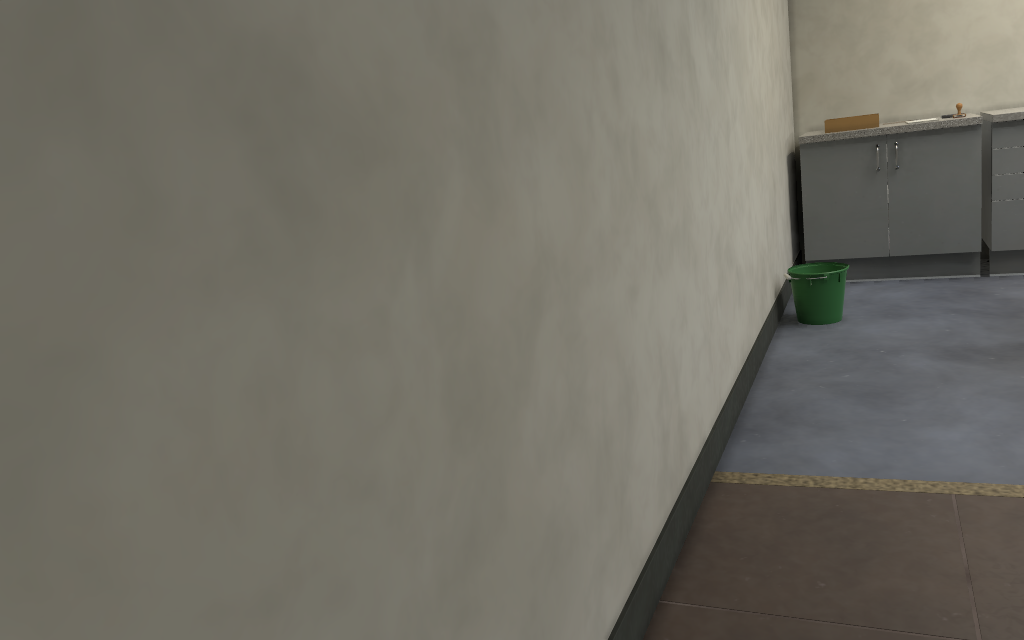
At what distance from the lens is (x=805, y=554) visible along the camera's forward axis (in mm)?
1935

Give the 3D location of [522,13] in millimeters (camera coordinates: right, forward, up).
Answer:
(16, 1230, 474)

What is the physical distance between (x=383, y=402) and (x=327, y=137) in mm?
285

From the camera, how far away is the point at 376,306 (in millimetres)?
859

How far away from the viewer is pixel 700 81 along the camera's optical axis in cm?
244.0

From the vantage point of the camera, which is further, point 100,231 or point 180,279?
point 180,279

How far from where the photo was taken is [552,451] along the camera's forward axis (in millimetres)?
1299

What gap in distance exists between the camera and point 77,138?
0.544 meters

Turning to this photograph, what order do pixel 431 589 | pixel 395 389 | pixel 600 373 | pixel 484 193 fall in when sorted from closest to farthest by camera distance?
pixel 395 389, pixel 431 589, pixel 484 193, pixel 600 373

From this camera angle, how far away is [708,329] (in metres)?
2.463

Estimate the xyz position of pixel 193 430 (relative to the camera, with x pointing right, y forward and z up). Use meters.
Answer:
(-0.252, 0.629, -0.087)

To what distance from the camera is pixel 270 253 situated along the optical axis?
2.338ft

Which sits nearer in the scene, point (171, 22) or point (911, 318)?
point (171, 22)

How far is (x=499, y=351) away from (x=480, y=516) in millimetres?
229

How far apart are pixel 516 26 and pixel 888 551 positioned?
4.953 ft

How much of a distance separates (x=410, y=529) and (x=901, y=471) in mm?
1862

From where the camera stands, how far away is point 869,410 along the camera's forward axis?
275.4 cm

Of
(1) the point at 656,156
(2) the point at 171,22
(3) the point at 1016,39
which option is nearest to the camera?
(2) the point at 171,22

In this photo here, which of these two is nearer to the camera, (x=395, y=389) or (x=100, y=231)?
(x=100, y=231)

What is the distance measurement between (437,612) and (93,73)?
693mm

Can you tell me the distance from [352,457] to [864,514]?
1.710m

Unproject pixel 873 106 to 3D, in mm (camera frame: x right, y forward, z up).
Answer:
(2191, 4817, 1294)

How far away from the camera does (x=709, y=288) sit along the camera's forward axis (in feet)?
8.175
